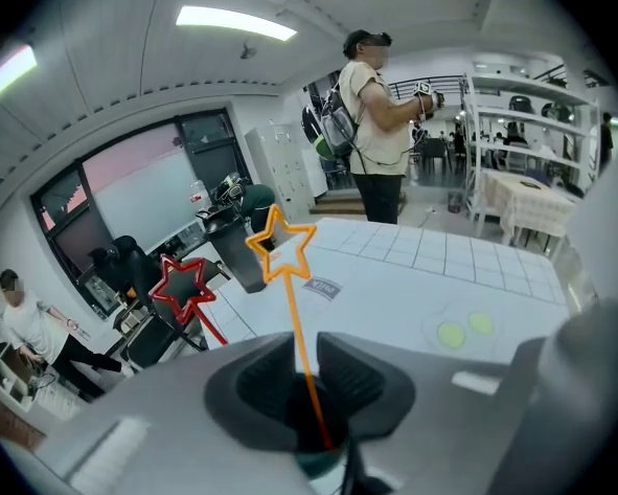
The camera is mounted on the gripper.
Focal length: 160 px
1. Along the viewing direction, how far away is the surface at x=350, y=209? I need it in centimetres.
269.4 centimetres.
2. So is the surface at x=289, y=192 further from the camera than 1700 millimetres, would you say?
Yes.
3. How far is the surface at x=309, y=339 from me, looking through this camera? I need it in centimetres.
24.2 centimetres.
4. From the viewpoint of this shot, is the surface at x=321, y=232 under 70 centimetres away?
Yes.
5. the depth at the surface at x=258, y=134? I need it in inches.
83.3 inches.
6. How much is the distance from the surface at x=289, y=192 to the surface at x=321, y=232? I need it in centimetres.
243.3 centimetres.
